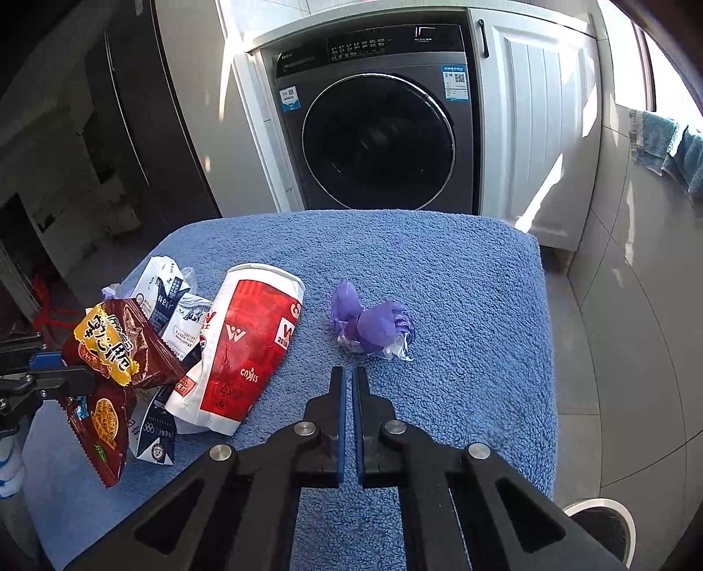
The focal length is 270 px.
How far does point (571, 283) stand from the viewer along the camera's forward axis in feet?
2.43

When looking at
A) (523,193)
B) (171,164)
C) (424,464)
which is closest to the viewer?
(424,464)

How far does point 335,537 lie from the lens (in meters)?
0.10

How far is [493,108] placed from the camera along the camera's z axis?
51.4cm

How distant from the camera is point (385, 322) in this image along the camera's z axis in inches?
5.65

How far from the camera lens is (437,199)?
0.75 m

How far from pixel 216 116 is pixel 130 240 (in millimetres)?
2350

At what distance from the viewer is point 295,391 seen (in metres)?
0.17

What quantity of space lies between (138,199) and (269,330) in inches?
71.12

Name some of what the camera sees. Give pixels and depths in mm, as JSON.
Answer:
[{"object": "grey Haier washing machine", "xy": [378, 128], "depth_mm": 649}, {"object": "crushed red-and-white paper cup", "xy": [246, 342], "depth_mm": 162}, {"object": "crumpled purple wrapper", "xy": [371, 323], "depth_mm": 146}, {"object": "blue terry towel", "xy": [461, 281], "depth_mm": 206}]

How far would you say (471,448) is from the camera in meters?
0.06

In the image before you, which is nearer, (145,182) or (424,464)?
(424,464)

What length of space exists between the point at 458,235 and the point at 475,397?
17.2 centimetres

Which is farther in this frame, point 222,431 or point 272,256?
point 272,256

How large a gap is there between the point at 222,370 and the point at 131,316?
7.4 cm

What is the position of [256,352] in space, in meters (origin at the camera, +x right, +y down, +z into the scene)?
(-0.057, 0.029, 0.166)

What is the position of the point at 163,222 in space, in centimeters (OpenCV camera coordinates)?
(-112.6, -51.4, 133.0)

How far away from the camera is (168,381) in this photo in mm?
135
